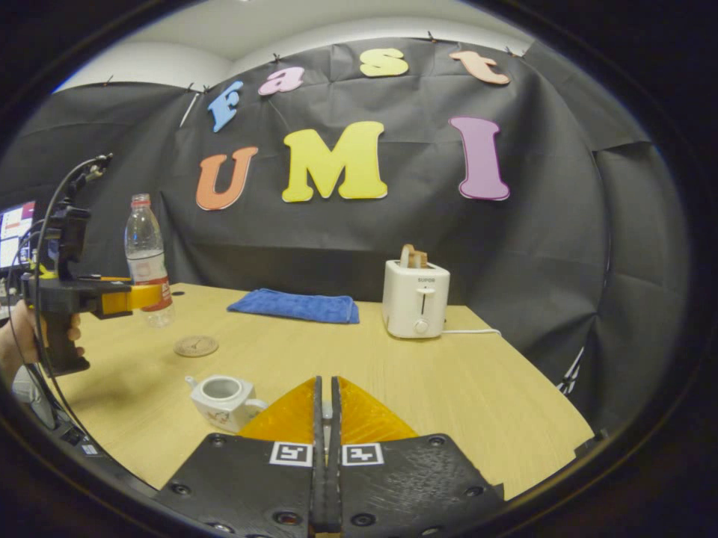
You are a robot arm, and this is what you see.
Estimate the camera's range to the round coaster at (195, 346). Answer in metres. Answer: The depth is 0.356 m.
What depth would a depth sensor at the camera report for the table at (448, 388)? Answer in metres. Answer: Its depth is about 0.296 m.
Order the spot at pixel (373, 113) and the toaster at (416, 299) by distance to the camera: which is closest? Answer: The toaster at (416, 299) sits closer.
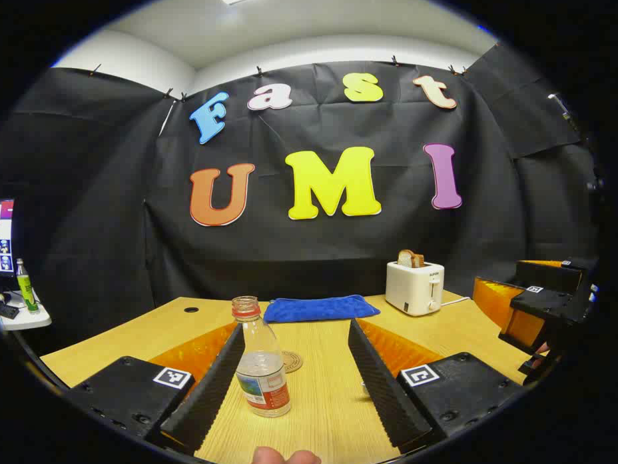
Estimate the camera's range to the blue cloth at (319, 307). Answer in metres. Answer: The depth is 0.589 m.
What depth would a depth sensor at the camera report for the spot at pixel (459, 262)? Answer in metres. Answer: Its depth is about 0.664 m.
